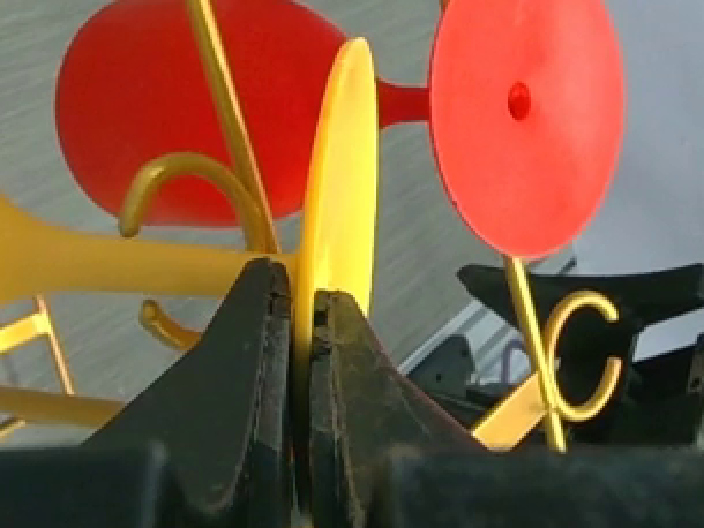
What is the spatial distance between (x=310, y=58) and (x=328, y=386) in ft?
0.722

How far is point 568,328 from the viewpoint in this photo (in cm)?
51.3

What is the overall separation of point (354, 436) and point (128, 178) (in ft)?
0.863

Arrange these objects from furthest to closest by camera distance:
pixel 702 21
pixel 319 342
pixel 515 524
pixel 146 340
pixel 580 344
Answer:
1. pixel 702 21
2. pixel 146 340
3. pixel 580 344
4. pixel 319 342
5. pixel 515 524

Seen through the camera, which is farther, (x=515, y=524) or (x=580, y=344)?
(x=580, y=344)

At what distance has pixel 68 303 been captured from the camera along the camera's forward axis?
1.774 ft

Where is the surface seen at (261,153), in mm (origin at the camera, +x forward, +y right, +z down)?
(300, -27, -34)

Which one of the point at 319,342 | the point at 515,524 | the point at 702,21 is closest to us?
the point at 515,524

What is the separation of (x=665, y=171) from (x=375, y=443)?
0.840m

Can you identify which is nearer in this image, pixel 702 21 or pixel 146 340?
pixel 146 340

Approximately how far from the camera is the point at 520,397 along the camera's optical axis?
0.845ft

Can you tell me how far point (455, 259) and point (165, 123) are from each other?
1.771ft

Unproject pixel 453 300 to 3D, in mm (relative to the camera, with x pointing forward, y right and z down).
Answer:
(831, 83, 29)

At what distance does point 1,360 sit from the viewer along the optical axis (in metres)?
0.506

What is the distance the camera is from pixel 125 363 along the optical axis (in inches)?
22.48

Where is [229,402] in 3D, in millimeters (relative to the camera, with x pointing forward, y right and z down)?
(92, -11, 12)

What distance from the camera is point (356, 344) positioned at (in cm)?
11.0

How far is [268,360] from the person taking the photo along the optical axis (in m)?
0.105

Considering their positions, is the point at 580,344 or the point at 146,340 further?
the point at 146,340

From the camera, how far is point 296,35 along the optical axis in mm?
308

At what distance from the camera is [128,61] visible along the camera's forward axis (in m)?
0.327

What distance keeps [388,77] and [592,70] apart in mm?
522

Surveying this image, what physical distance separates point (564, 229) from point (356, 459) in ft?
0.597
